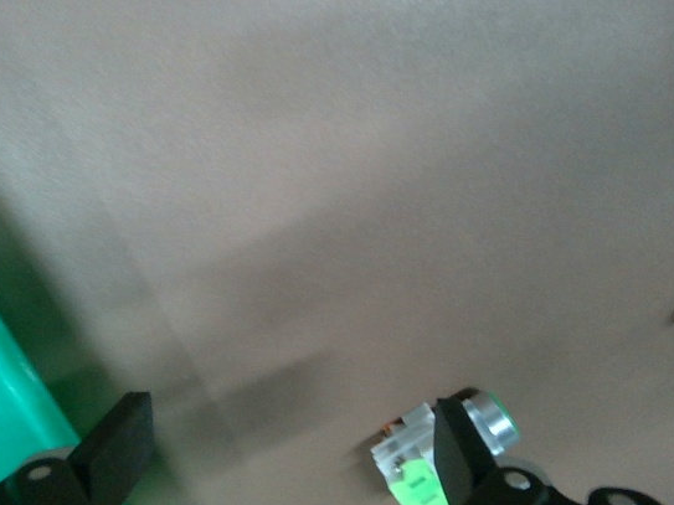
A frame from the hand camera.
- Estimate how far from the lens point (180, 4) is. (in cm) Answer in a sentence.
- The estimated depth of point (180, 4) from the camera is 17.1 centimeters.
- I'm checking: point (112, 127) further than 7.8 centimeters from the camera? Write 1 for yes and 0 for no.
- 1
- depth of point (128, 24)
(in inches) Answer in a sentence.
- In this image, the depth of point (128, 24) is roughly 6.7 inches.
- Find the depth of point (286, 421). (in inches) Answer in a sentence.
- The range from the camera to point (286, 421) is 8.8 inches.
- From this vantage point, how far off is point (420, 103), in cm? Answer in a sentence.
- The estimated depth of point (420, 103) from the camera is 19.7 centimeters.
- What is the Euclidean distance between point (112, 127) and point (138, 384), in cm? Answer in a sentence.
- Point (138, 384) lies at a distance from point (112, 127) of about 10.8 centimeters.
